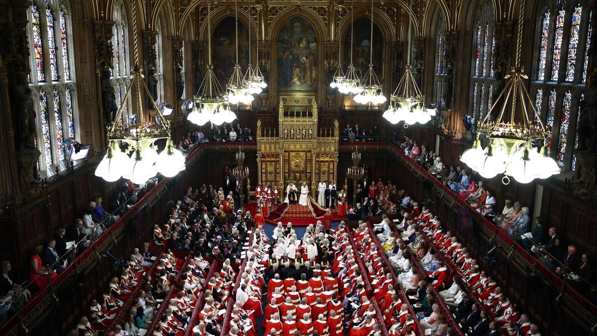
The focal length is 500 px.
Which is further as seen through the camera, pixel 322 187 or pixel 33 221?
pixel 322 187

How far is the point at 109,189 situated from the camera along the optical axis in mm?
17203

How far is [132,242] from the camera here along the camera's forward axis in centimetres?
1712

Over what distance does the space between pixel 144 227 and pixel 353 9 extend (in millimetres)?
18313

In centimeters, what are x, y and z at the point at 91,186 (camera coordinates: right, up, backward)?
(-658, -60, -1593)

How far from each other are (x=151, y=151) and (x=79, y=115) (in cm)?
1111

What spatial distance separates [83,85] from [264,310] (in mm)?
9272

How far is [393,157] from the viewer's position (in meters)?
28.3

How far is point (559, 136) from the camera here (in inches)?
573

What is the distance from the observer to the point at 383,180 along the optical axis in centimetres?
2973

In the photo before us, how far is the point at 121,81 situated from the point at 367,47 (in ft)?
53.2

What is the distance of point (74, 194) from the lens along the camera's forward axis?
14.7 meters

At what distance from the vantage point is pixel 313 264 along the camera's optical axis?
1908cm

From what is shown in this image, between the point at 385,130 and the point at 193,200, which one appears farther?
the point at 385,130

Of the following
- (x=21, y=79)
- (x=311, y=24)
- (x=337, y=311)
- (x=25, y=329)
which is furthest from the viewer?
(x=311, y=24)

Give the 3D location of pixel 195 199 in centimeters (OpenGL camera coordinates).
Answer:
(-521, -161, -2528)

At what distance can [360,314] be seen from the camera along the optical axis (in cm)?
1422

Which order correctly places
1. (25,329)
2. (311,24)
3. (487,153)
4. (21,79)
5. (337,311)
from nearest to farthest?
(487,153)
(25,329)
(21,79)
(337,311)
(311,24)

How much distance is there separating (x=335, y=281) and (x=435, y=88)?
13199 mm

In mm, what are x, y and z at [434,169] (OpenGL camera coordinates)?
(5616, -67, -20719)

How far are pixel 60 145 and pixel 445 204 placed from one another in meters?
13.8

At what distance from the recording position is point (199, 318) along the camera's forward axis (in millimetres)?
13625

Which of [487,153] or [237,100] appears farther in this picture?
[237,100]
